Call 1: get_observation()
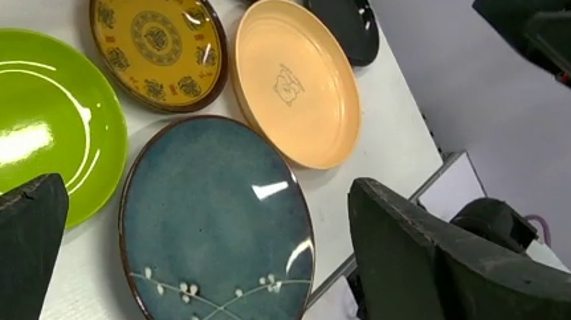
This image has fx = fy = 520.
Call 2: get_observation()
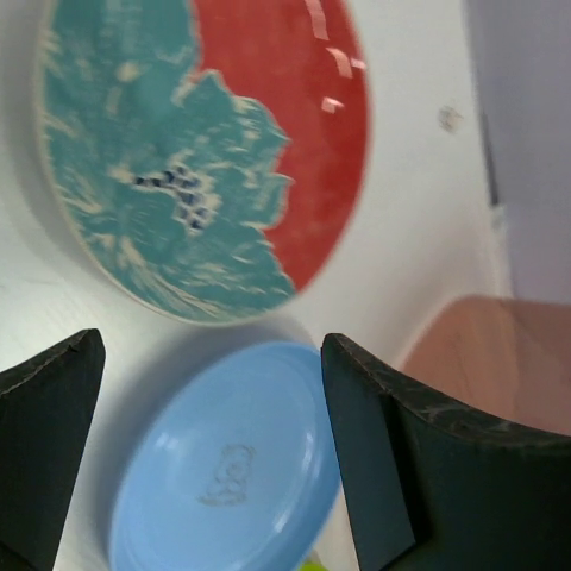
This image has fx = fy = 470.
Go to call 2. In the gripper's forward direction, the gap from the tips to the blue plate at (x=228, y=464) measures 28 mm.
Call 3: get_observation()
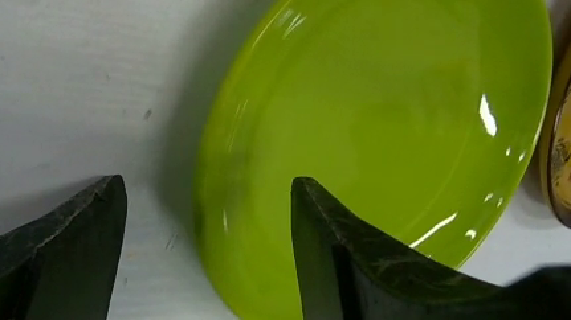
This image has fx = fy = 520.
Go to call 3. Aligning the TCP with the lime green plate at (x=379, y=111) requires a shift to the right.
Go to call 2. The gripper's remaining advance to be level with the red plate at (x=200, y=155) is 143 mm.
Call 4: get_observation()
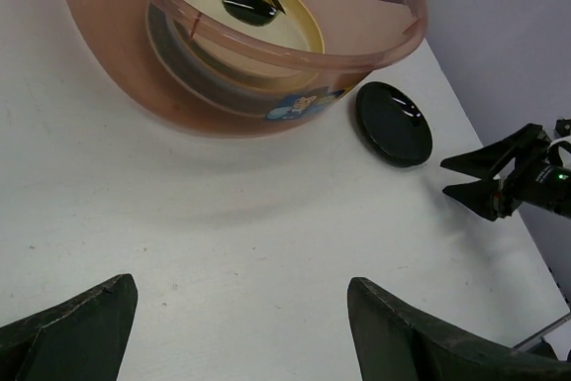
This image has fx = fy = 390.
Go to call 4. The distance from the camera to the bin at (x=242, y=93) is 388 mm.
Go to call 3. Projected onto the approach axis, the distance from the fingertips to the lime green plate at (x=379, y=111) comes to 39 mm.
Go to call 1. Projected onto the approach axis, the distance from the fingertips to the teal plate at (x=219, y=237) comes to 136 mm.
